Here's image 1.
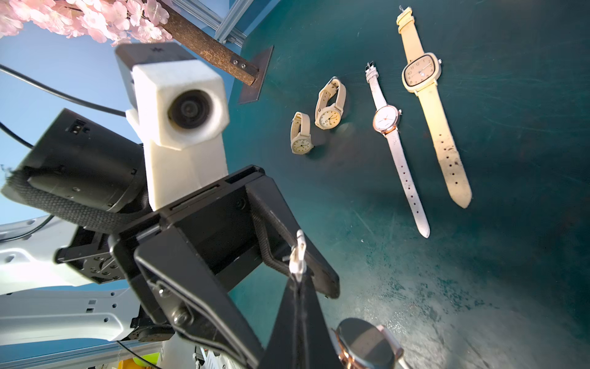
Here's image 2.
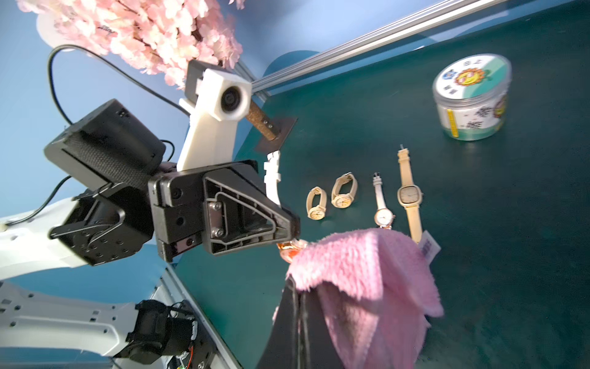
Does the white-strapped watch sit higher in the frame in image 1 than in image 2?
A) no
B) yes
B
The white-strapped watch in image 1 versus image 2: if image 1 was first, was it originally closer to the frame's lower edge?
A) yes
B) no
B
